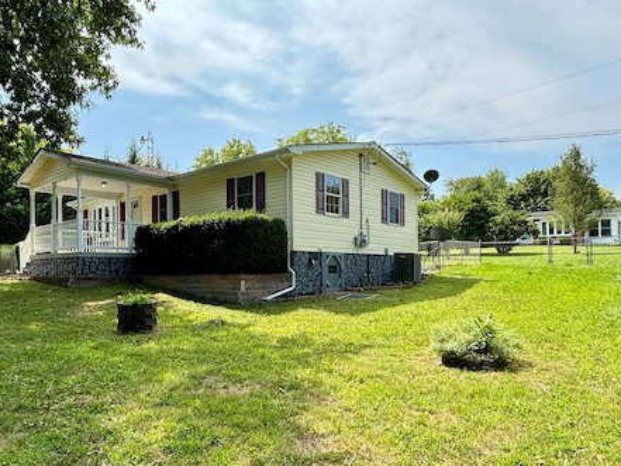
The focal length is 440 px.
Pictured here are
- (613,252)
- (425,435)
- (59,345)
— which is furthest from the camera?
(613,252)

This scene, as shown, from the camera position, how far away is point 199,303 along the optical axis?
32.6 ft

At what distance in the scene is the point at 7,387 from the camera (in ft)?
13.6

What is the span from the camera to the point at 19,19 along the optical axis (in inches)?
345

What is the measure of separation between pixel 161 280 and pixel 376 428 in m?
9.78

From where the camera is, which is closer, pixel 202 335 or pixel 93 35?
pixel 202 335

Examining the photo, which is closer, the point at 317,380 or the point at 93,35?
the point at 317,380

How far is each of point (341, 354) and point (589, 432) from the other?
114 inches

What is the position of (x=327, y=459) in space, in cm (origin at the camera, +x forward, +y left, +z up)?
(293, -11, -156)

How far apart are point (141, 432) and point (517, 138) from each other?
25181mm

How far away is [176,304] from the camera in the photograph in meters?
9.29

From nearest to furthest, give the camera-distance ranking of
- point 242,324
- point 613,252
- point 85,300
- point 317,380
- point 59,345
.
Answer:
point 317,380 → point 59,345 → point 242,324 → point 85,300 → point 613,252

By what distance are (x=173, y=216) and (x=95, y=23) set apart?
5.91 meters

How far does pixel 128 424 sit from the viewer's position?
341 centimetres

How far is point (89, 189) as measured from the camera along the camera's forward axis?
1501 cm

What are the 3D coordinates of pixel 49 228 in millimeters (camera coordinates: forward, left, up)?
(13045, 7841, 105)

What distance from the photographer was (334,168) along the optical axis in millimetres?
12957

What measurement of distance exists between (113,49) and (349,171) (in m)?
7.31

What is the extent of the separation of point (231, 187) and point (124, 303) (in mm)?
6764

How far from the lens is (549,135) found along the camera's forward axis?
23213 millimetres

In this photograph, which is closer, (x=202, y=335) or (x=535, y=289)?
(x=202, y=335)

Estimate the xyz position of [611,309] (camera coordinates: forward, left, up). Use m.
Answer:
(8.08, -5.41, -1.39)

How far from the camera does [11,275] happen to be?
15188mm
